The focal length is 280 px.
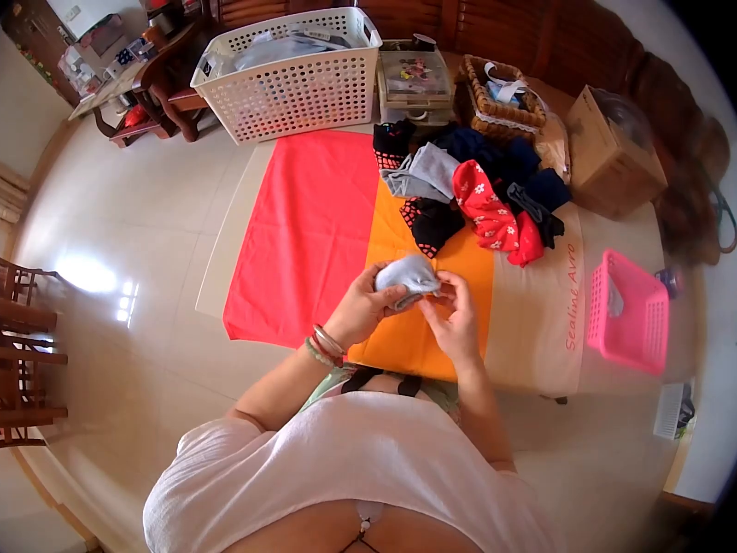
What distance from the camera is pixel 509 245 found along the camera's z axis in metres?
0.46

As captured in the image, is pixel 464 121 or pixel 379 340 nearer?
pixel 379 340

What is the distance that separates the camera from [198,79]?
1.139 ft

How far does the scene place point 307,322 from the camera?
1.459ft

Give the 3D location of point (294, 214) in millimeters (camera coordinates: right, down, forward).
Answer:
(-133, -113, 490)

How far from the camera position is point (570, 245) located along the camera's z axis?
0.49 meters

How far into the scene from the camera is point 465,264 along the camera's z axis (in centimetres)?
47.4

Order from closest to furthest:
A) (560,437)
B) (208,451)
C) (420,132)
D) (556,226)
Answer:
1. (208,451)
2. (556,226)
3. (420,132)
4. (560,437)

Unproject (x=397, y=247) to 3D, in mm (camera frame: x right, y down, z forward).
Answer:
(50, -50, 484)

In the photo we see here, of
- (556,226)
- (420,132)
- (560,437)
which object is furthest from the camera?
(560,437)

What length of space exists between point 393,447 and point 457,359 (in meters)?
0.16

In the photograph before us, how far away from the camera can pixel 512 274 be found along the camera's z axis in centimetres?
47.5

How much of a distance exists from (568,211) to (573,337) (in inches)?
10.82

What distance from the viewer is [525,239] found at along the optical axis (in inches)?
17.09

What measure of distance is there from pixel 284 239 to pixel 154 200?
1.19 meters

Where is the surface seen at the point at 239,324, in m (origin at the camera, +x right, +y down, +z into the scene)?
(-0.220, 0.083, 0.444)

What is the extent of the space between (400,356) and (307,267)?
8.34 inches

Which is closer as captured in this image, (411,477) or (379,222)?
(411,477)

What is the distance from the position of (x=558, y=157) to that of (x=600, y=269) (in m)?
0.24

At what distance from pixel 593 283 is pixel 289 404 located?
609 mm

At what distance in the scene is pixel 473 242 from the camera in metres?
0.48

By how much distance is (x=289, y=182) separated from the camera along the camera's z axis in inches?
19.97
